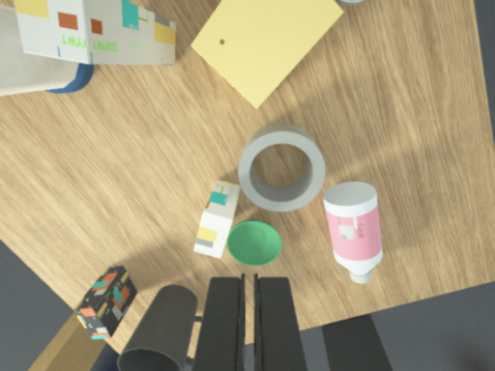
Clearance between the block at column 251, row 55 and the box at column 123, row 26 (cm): 3.2
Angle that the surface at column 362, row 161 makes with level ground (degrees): 0
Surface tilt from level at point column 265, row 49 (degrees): 0
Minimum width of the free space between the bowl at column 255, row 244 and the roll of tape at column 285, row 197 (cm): 3.6
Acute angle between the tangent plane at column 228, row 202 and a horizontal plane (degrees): 90
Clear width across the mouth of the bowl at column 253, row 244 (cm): 7.8
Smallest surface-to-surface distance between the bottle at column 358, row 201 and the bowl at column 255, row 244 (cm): 6.9
